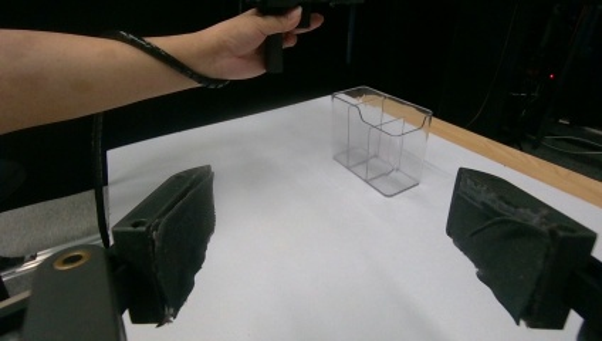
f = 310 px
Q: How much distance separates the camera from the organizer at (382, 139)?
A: Around 35.8 cm
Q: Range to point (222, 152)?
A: Around 51.1 cm
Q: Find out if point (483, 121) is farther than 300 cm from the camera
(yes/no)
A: No
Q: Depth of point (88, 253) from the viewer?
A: Around 6.5 cm
